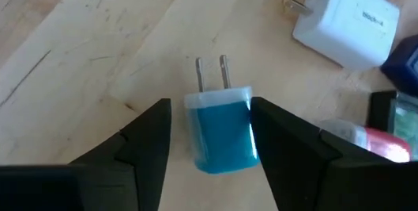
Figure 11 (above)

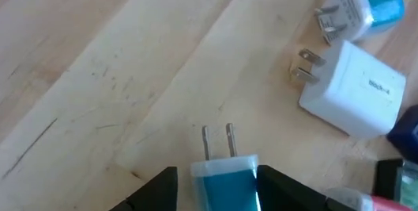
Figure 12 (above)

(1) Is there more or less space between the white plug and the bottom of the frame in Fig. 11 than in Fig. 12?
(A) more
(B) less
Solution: A
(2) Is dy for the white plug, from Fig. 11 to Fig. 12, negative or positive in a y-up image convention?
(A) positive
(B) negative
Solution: B
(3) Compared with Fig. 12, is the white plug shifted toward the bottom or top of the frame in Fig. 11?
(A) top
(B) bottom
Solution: A
